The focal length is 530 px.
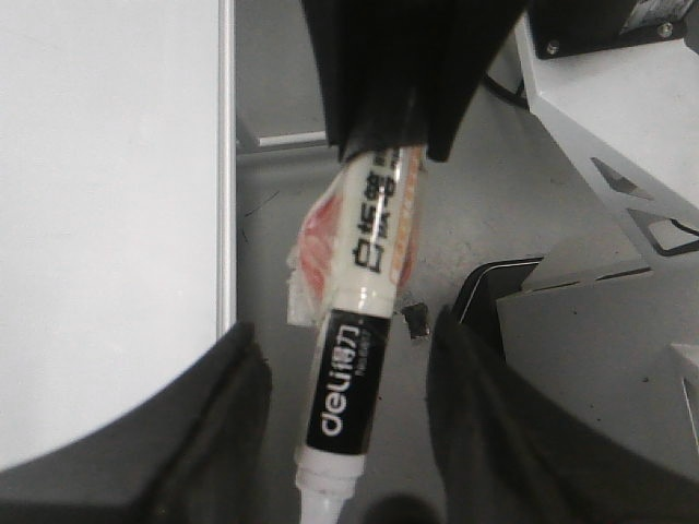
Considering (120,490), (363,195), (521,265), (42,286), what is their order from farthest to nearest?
(521,265)
(42,286)
(363,195)
(120,490)

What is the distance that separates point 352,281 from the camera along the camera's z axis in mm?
115

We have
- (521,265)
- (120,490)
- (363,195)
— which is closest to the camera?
(120,490)

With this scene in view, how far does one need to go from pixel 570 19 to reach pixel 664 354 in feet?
1.076

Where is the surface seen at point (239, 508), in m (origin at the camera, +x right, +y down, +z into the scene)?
(-0.021, 0.052, 0.103)

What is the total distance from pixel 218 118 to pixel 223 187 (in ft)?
0.207

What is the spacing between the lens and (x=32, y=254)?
0.317 meters

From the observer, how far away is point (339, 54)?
0.111 meters

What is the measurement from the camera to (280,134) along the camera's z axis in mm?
1204

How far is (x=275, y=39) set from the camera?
127.3cm

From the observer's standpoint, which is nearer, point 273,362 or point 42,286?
point 42,286

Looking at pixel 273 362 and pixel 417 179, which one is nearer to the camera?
pixel 417 179

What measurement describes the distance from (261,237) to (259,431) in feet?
3.499

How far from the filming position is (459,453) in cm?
10.2

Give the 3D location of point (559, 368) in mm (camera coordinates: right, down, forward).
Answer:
(268, 167, 690)

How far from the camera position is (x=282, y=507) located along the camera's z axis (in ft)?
3.313

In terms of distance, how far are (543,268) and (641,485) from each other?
3.069 feet

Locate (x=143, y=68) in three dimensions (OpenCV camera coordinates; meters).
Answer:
(-0.158, -0.129, 0.411)

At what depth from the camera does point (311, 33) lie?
0.371 ft

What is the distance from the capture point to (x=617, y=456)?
0.072m

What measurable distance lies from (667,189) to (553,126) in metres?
0.089

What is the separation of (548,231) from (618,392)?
0.587m

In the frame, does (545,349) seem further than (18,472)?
Yes
